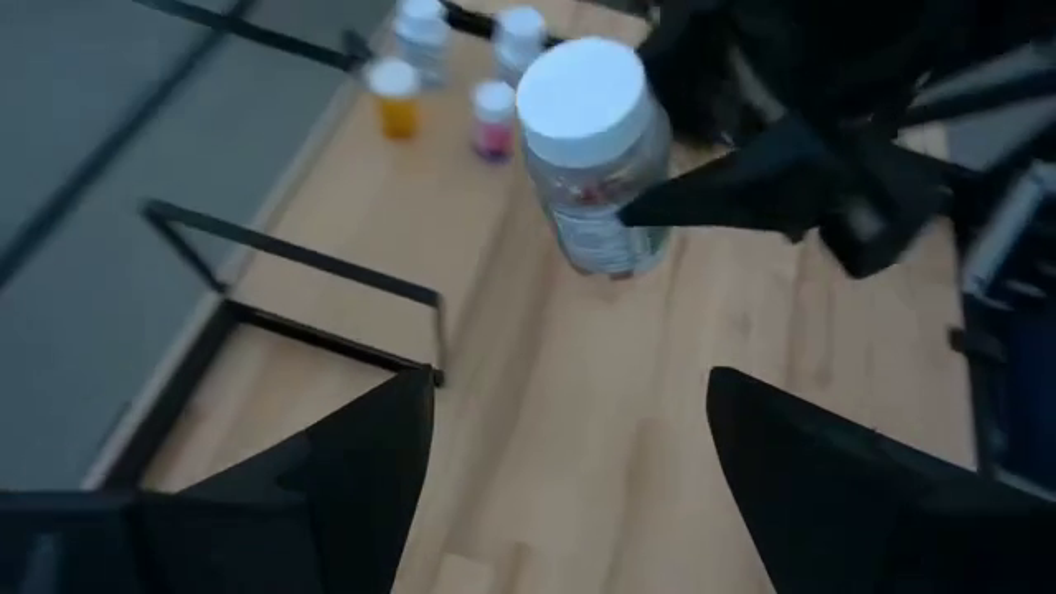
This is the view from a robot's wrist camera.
Would pushing the white cap at <584, 106> to the right, as seen from the camera, move it toward the white-capped bottle at <419, 27>?
Answer: No
Should the photographer's focus distance for the white cap at <584, 106> be set farther or nearer compared with that for the white-capped bottle at <419, 27>?
Answer: Nearer
With a barrier placed midway between the white cap at <584, 106> and the white-capped bottle at <419, 27>, which side of it in the image, right or left, would the arm reach to grab the white-capped bottle at <419, 27>?
Answer: Left
